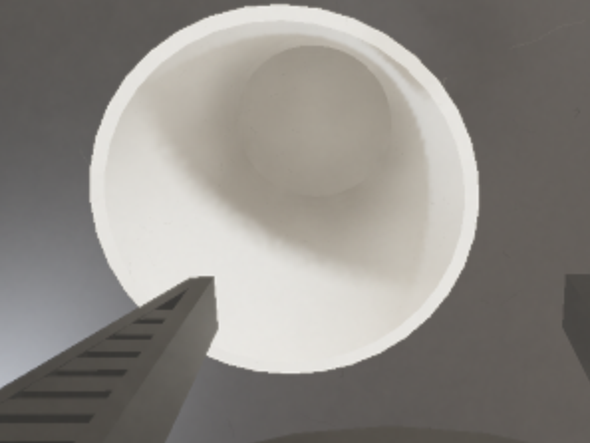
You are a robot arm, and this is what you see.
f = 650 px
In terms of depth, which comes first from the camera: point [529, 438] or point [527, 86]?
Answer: point [527, 86]
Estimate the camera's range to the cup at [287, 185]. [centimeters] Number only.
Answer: 22.8
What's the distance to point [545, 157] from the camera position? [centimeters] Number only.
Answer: 21.9
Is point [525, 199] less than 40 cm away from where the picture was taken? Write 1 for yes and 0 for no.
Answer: 1
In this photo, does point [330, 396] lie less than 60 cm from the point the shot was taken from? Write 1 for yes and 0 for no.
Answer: 1
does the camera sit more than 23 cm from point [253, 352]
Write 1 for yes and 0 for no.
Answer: 0
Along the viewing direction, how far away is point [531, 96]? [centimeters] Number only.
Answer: 21.2
